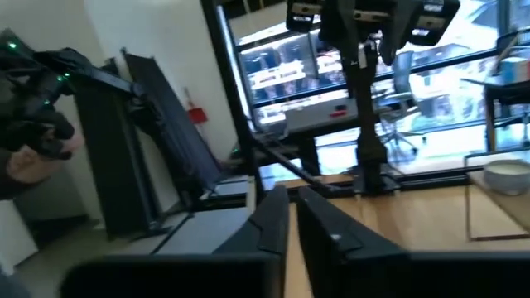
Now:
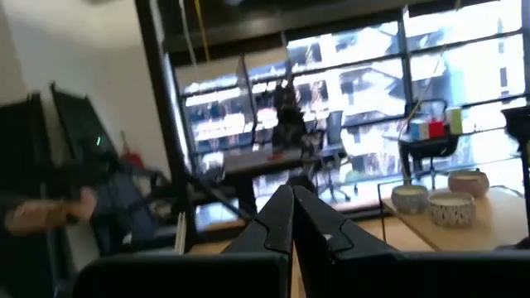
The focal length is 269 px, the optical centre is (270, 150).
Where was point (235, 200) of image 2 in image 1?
[298, 161]
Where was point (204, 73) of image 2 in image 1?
[259, 21]
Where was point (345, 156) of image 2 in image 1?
[414, 103]
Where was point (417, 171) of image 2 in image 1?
[504, 118]
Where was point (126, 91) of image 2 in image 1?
[185, 48]
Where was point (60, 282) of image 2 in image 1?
[153, 219]
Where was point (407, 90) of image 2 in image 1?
[501, 17]
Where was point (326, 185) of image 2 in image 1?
[390, 135]
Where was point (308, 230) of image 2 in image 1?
on the gripper
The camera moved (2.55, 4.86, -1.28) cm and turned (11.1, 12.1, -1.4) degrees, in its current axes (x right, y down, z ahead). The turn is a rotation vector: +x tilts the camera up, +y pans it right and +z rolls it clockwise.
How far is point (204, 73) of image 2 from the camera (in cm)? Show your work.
In image 1: (259, 21)
Lens distortion: small
Without the rotation = (259, 21) rotated by (-11.1, -12.1, 1.4) degrees = (206, 77)
Disparity in y = 77 − 73 = 4 px, too small to triangulate
Depth ≈ 399.1 cm
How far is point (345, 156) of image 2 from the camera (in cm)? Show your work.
In image 1: (414, 103)
Lens distortion: small
Without the rotation = (414, 103) rotated by (-11.1, -12.1, 1.4) degrees = (346, 160)
Disparity in y = 160 − 156 = 4 px, too small to triangulate
Depth ≈ 372.8 cm
